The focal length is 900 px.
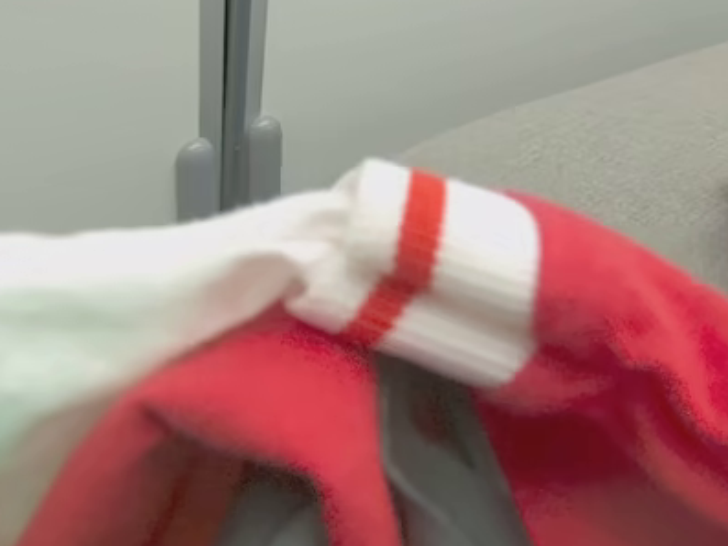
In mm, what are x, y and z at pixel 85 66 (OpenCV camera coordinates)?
(-211, -157, 684)

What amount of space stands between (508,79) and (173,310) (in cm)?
105.7

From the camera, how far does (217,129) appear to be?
81.0 cm

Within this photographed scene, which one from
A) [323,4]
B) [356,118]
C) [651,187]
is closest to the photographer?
[651,187]

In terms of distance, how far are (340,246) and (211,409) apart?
18 millimetres

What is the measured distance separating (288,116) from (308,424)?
814 millimetres

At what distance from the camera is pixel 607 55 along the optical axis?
1.218 m

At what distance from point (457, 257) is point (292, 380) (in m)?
0.018

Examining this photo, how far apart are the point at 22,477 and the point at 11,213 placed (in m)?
0.658

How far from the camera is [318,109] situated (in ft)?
2.929

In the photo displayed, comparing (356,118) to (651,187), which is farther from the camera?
(356,118)

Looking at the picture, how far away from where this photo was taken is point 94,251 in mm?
82

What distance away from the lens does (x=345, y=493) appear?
0.072 metres

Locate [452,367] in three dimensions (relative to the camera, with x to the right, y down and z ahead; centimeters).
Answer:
(0.8, 0.8, 8.0)

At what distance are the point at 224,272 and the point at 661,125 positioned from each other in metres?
0.596

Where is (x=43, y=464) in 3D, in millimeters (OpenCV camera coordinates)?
(-30, 18, 84)

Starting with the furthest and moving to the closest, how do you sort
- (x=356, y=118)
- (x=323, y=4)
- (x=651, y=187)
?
(x=356, y=118) > (x=323, y=4) > (x=651, y=187)

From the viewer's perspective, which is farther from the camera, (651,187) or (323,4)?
(323,4)

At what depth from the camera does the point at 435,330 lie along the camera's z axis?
0.258 ft

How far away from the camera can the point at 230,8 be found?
754 mm

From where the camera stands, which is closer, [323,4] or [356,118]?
[323,4]

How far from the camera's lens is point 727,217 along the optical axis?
0.517m

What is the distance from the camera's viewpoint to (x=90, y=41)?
0.675 metres
